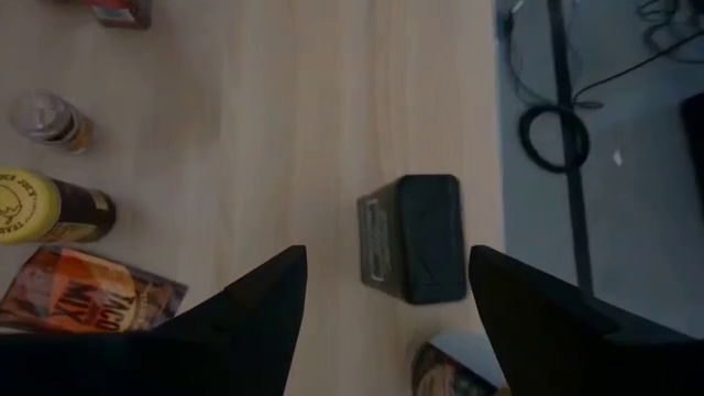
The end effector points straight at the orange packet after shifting 0.252 m to the left and 0.128 m down.
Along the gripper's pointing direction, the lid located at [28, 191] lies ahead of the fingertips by 0.119 m.
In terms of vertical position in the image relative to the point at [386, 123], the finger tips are further down.
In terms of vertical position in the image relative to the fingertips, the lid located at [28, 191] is further up.
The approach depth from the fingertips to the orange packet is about 0.162 m.
